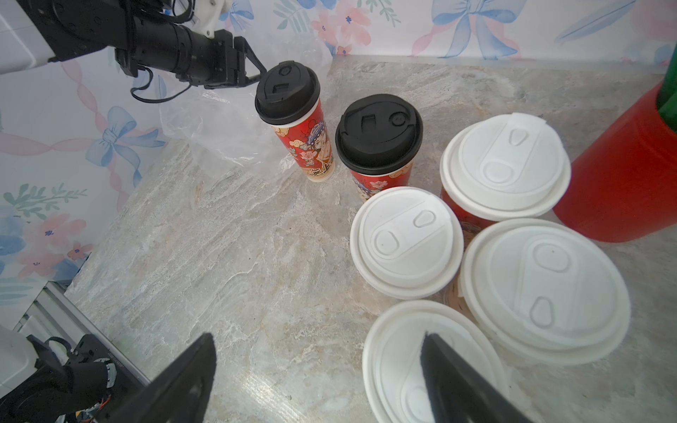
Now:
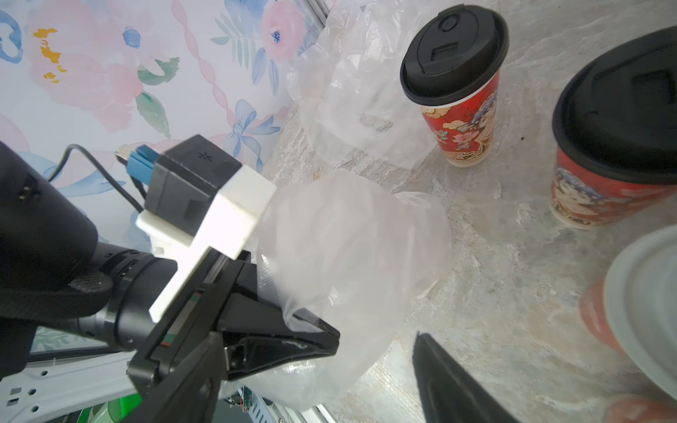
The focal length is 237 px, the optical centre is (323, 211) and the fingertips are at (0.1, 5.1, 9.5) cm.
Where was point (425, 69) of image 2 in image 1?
[267, 97]
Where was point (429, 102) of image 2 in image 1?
[273, 122]
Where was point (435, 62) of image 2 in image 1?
[274, 94]
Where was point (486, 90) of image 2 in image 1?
[312, 120]
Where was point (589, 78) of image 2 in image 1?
[345, 115]
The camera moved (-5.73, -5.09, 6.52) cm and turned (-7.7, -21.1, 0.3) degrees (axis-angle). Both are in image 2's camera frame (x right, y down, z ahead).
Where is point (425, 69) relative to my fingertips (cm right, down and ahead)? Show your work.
In image 1: (267, 97)
Lens distortion: small
Corrected for the turn = (267, 97) rotated by (7.7, 21.1, -0.3) degrees = (354, 57)
Parallax in x = 354 - 425 = -71 px
Pixels from centre = 354 - 323 = 31 px
Depth = (focal length * move right - pixels from centre * move ahead) / parallax = (237 * (-5.73) - 31 * 6.52) / (-71) = (-1358.01 - 202.12) / (-71) = -1560.13 / (-71) = 22.0 cm
Right of the camera ~ 9.5 cm
Down from the camera ~ -12.3 cm
From the fingertips = (right, down, depth) - fingertips = (9.5, -12.3, 22.0) - (0.1, 5.1, 9.5) = (9.4, -17.4, 12.5) cm
Between the fingers? no
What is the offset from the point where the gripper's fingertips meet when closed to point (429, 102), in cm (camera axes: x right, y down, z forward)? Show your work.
In image 1: (273, 122)
Lens distortion: small
Corrected for the turn = (273, 122) rotated by (7.7, 21.1, -0.3) degrees = (361, 84)
Parallax in x = 361 - 429 = -68 px
Pixels from centre = 361 - 323 = 38 px
Depth = (focal length * move right - pixels from centre * move ahead) / parallax = (237 * (-5.73) - 38 * 6.52) / (-68) = (-1358.01 - 247.76) / (-68) = -1605.77 / (-68) = 23.6 cm
Right of the camera ~ 10.6 cm
Down from the camera ~ -10.2 cm
From the fingertips = (right, down, depth) - fingertips = (10.6, -10.2, 23.6) - (0.1, 5.1, 9.5) = (10.5, -15.3, 14.1) cm
Between the fingers? no
